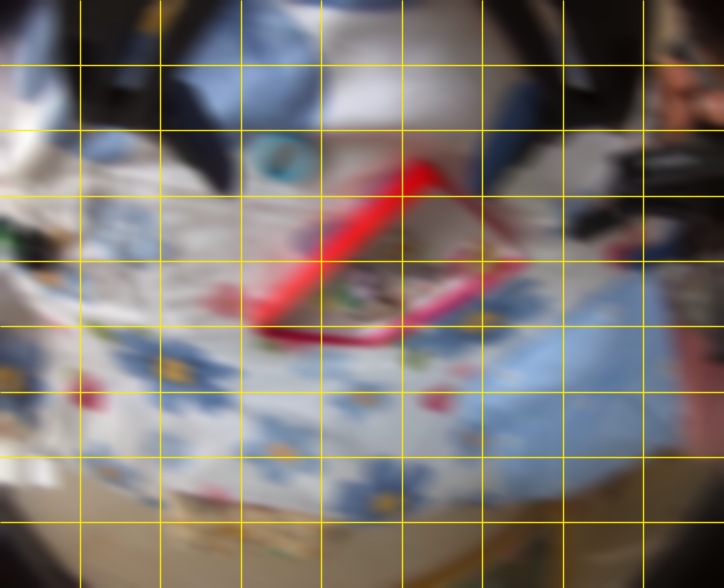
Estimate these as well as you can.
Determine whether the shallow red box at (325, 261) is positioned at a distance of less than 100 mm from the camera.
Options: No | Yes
No

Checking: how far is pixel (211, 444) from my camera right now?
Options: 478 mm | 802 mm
478 mm

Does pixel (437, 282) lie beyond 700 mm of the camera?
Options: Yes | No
No

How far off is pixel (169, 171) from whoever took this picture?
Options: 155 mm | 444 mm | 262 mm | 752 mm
155 mm

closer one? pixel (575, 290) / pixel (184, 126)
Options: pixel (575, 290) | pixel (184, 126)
pixel (184, 126)

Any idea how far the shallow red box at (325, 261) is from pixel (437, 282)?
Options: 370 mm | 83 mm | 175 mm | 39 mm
175 mm

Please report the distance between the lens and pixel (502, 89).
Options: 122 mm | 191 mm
122 mm

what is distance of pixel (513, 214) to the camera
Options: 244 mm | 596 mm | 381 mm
244 mm

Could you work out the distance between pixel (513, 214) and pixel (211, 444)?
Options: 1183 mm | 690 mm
690 mm

